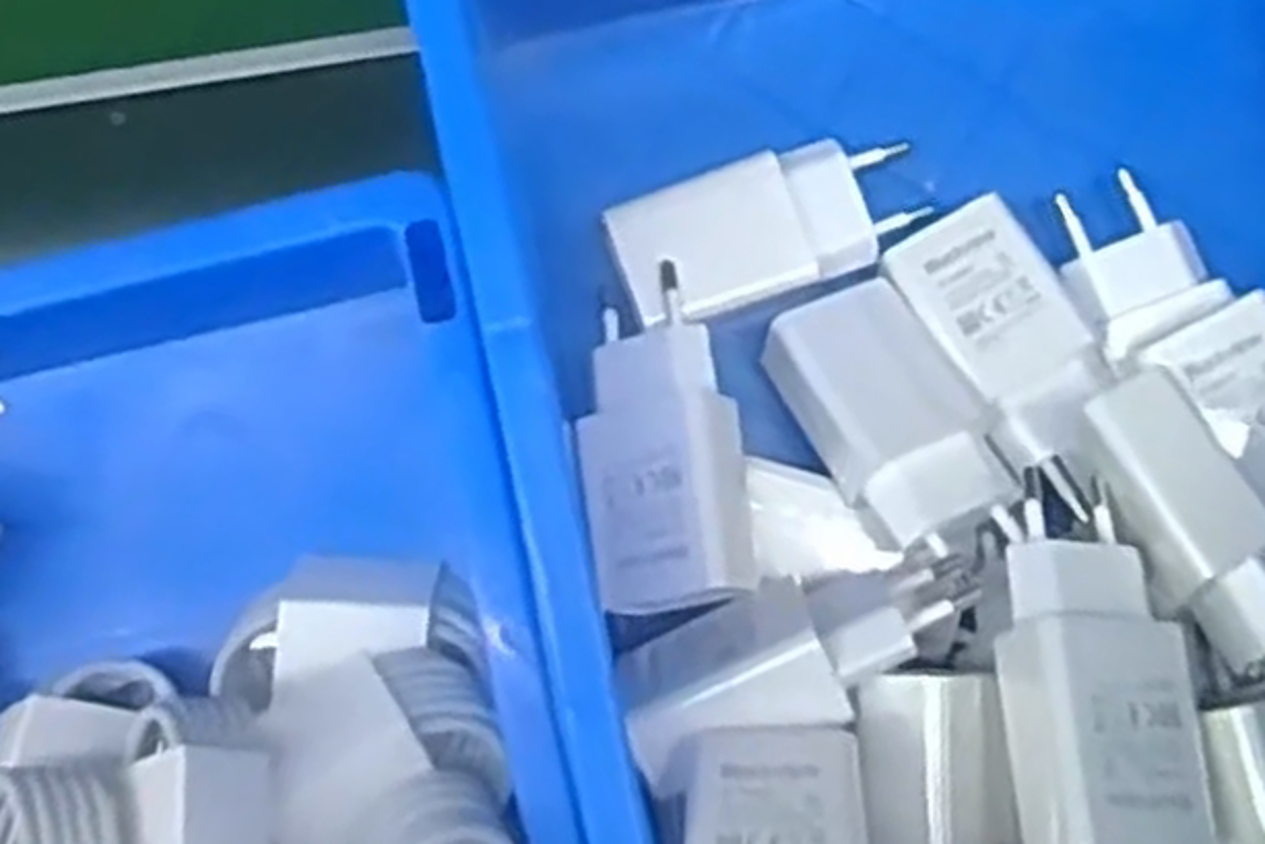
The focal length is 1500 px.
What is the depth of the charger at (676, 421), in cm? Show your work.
Endpoints: (660, 263), (713, 607)
True size ≈ 8.3 cm
Size in the image = √((713 − 660)² + (607 − 263)²) = 348 px
Distance = focal length × true size / size in the image = 1500 × 8.3 / 348 = 35.8 cm
